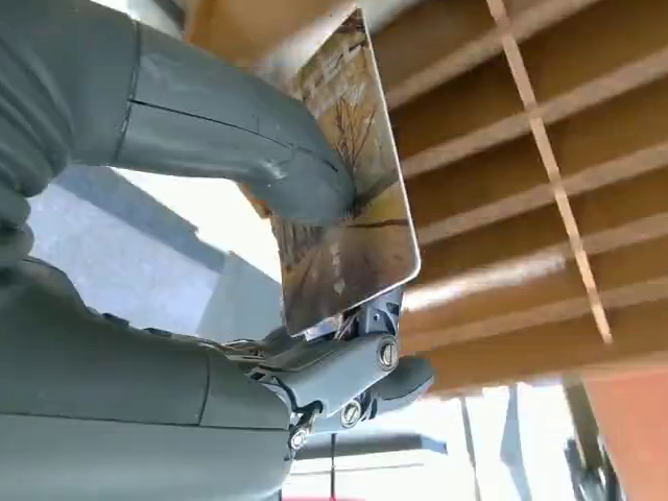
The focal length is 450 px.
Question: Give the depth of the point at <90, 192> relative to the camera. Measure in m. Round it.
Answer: 1.5 m

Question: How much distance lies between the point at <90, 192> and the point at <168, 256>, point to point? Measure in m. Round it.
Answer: 0.4 m

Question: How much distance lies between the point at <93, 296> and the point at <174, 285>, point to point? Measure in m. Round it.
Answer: 0.4 m

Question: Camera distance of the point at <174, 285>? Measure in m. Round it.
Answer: 2.1 m

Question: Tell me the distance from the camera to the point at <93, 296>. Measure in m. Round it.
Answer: 2.2 m

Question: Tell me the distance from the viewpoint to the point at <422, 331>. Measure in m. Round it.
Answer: 0.2 m

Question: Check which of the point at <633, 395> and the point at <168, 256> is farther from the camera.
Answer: the point at <168, 256>

